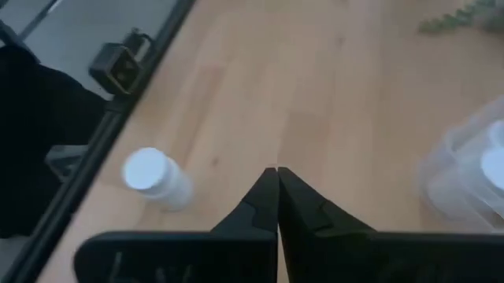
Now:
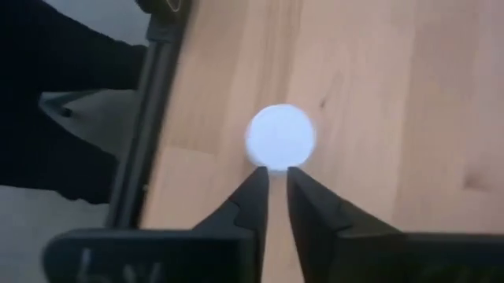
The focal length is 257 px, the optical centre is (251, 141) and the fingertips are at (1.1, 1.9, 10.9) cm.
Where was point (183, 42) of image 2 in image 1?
[132, 113]
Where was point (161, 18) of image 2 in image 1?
[120, 97]
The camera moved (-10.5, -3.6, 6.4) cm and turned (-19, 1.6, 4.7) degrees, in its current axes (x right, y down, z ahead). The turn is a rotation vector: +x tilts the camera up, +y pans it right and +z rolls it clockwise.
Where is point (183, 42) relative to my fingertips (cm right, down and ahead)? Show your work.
Same point in image 1: (132, 113)
Lens distortion: small
Corrected for the turn = (132, 113) rotated by (19, -1.6, -4.7) degrees = (106, 31)
Disparity in x = 106 - 183 = -77 px
Pixels from centre = 106 - 251 = -145 px
Depth = (focal length × move right - pixels from centre × move ahead) / disparity = (257 × (-10.5) - (-145) × 6.4) / (-77) = (-2698.5 - (-928)) / (-77) = -1770.5 / (-77) = 23.0 cm
Right of the camera = (x - centre x) × depth / focal length = (183 - 251) × 23.0 / 257 = -6.1 cm
Down from the camera = (y - centre y) × depth / focal length = (42 - 141) × 23.0 / 257 = -8.9 cm
Offset = (right, down, depth) - fingertips = (-6.1, -8.9, 23.0) - (1.1, 1.9, 10.9) = (-7.2, -10.8, 12.1) cm
Is that point where the fingertips would close? no
